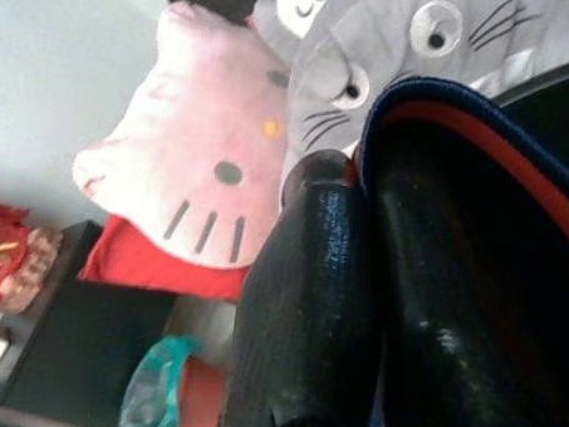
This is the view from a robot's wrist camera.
Comparing the point at column 549, row 86 and the point at column 170, row 201, the more distant object is the point at column 170, row 201.
From the look of it, the point at column 378, row 150 is 3.0 inches from the camera.
The distance from the camera to the point at column 211, row 112 minus the distance to the point at column 567, row 215 comes out to 26.0 inches.
The point at column 254, row 158 appears at a camera distance of 27.8 inches.
